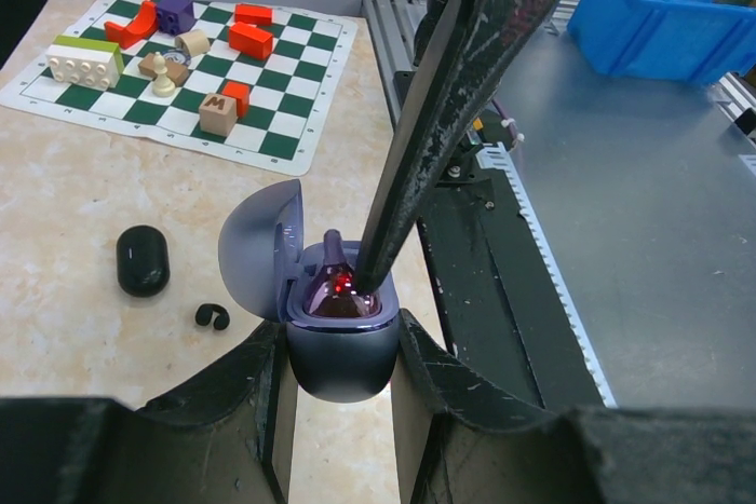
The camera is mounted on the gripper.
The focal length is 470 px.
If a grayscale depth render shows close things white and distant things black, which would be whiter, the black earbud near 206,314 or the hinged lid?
the hinged lid
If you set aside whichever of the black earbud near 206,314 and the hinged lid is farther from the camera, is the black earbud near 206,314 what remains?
no
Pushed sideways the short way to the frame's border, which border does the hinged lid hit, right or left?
left
